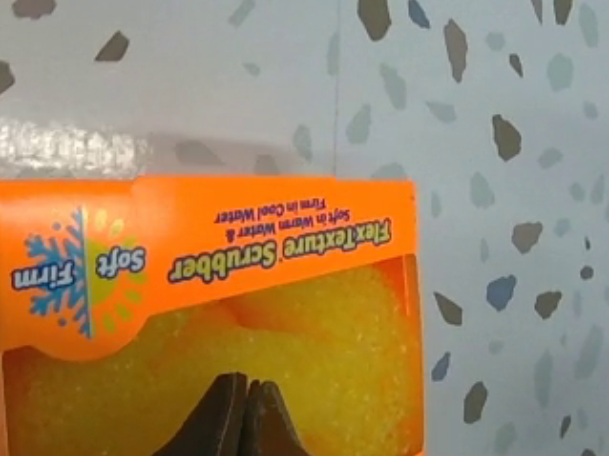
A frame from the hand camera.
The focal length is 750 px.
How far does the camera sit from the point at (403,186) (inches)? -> 7.1
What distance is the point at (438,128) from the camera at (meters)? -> 0.254
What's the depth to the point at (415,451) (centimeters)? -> 18.3
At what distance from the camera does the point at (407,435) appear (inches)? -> 7.1
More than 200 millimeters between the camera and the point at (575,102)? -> Yep
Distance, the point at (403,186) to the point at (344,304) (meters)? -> 0.034
